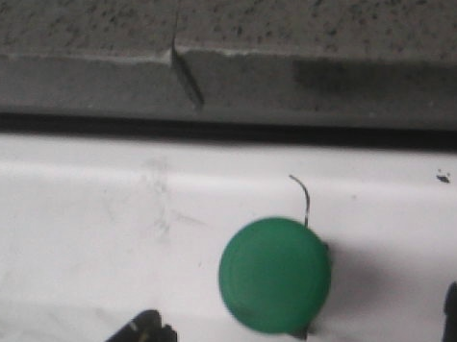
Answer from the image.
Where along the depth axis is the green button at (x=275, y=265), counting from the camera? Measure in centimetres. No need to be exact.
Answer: approximately 16 centimetres
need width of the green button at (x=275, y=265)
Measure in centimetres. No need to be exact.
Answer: approximately 4 centimetres
